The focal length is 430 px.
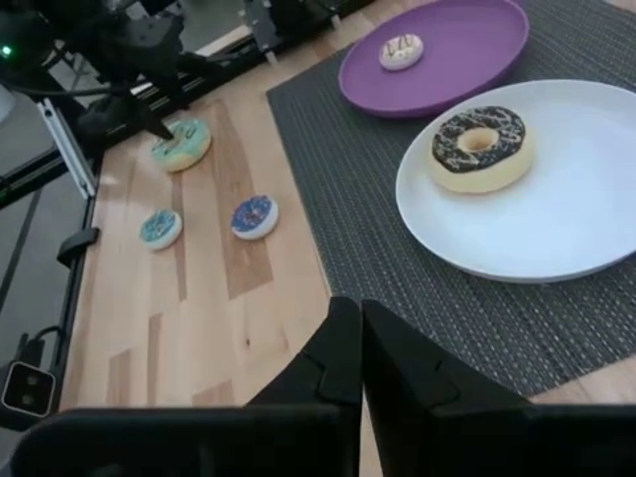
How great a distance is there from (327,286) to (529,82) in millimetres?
245

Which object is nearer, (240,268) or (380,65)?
(240,268)

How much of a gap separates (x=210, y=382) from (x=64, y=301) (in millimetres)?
251

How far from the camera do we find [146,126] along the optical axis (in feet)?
1.740

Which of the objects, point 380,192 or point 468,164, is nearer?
point 468,164

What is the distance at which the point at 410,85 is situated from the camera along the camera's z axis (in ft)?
1.505

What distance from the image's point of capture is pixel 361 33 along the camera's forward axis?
0.581 meters

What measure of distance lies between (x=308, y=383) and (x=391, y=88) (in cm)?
45.2

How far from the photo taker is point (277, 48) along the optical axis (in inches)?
24.74

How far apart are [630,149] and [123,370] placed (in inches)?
17.72

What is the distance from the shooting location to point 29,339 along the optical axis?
416 millimetres

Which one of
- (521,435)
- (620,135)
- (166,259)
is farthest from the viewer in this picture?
(166,259)

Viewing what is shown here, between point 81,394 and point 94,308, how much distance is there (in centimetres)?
9.8

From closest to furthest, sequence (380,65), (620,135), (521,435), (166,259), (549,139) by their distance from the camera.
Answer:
(521,435)
(620,135)
(549,139)
(166,259)
(380,65)

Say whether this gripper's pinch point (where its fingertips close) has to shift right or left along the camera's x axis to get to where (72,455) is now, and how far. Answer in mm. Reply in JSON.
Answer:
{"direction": "left", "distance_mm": 31}

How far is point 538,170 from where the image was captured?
334 millimetres

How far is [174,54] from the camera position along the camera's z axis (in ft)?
1.514

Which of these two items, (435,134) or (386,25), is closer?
(435,134)

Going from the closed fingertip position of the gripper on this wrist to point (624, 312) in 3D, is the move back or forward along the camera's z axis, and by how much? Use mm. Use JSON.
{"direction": "forward", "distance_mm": 146}

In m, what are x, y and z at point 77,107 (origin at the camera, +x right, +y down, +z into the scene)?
(-0.361, -0.196, 0.639)

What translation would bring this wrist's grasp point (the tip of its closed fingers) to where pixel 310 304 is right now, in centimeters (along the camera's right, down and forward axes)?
(-1.6, 3.4, 24.1)

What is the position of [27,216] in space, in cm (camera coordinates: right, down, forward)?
(-171.1, -12.9, 250.2)

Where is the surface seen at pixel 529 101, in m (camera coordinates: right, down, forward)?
(0.182, -0.118, 0.368)

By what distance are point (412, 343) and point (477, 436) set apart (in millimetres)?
34

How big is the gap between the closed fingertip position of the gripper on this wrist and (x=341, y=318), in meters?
0.019

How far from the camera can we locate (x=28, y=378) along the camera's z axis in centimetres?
37.5

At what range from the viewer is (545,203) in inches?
12.39
